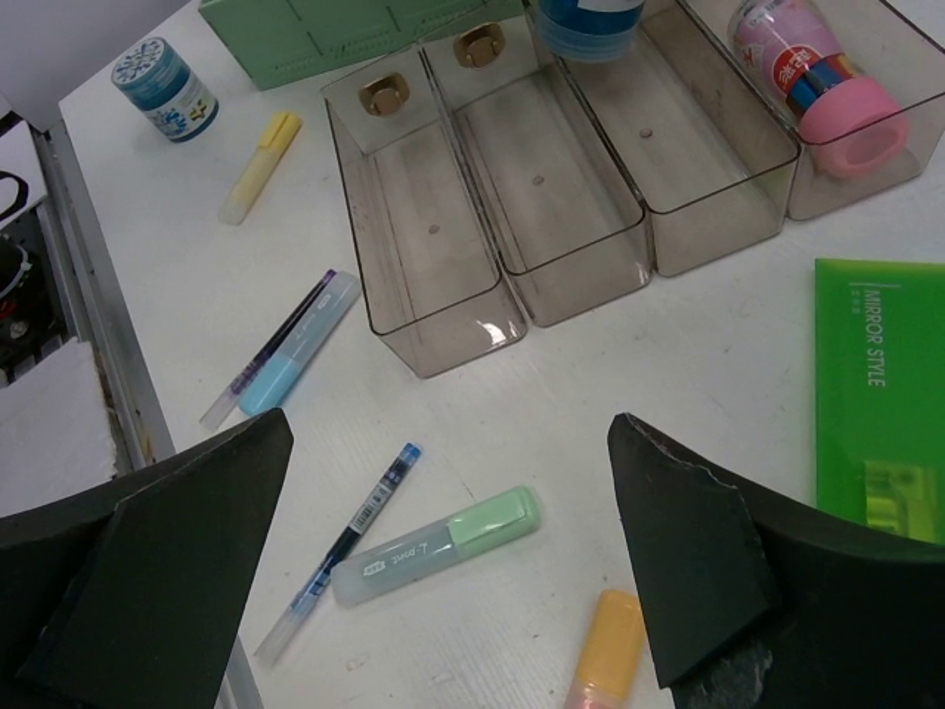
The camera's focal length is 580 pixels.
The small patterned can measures 2.5 in across.
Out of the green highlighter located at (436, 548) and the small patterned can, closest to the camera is the green highlighter.
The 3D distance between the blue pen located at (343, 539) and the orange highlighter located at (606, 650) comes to 6.0 in.
